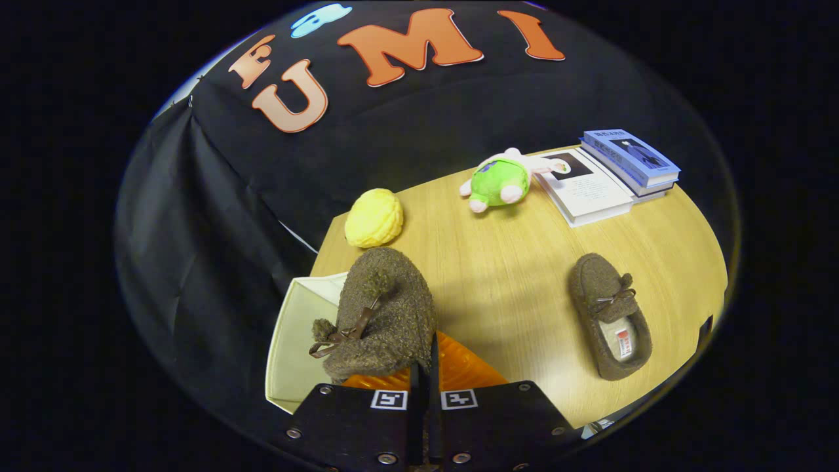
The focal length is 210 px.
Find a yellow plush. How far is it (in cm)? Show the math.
Location: (374, 217)
Edges: (344, 225), (403, 211)
Apparent span = sqrt((403 - 344)^2 + (225 - 211)^2) = 61 px
Physical span: about 14.8 cm
Depth = focal length * physical span / apparent span = 210 * 14.8 / 61 = 51.0 cm
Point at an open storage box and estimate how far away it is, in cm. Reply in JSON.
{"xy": [298, 340], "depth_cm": 26.3}
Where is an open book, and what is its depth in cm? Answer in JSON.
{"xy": [586, 190], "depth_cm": 35.1}
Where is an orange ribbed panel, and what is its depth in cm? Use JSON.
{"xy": [459, 370], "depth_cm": 8.9}
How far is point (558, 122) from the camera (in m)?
0.486
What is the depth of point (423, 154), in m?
0.652
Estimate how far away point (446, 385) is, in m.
0.077
